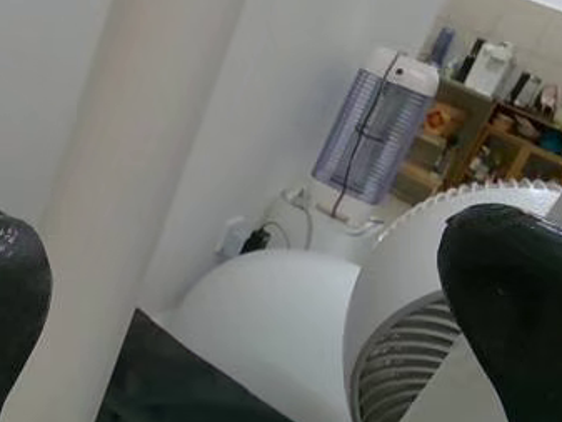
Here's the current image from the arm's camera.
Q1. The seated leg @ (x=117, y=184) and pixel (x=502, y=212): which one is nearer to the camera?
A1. pixel (x=502, y=212)

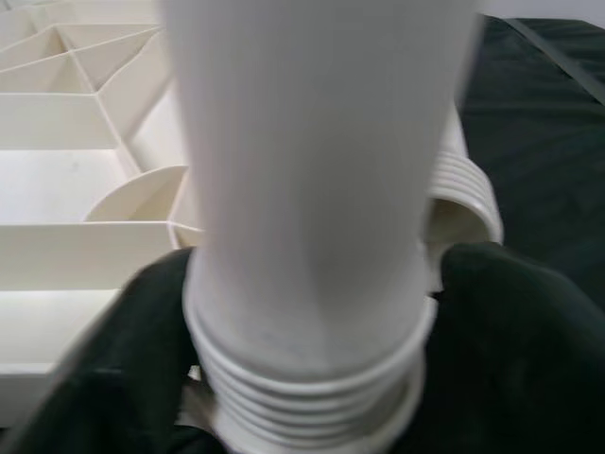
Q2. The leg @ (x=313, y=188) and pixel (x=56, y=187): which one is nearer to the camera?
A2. the leg @ (x=313, y=188)

